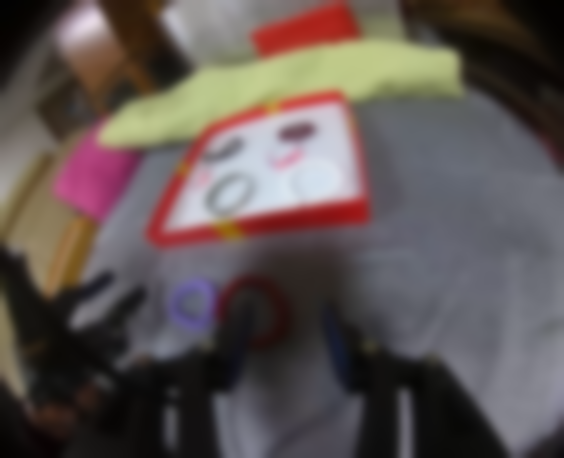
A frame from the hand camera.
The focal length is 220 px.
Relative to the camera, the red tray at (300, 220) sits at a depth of 18 centimeters.
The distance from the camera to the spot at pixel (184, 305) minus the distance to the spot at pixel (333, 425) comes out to 9 centimeters.
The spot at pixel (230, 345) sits 8 centimeters from the camera.
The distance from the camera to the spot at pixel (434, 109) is 24 centimeters.
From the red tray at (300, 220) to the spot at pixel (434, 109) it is 32 centimeters.
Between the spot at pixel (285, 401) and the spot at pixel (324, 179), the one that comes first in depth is the spot at pixel (285, 401).
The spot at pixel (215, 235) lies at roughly 21 centimeters from the camera.
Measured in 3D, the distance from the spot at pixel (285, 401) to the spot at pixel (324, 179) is 20 centimeters.
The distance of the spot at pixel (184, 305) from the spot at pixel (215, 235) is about 8 centimeters.
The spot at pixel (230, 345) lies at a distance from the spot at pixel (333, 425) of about 10 centimeters.
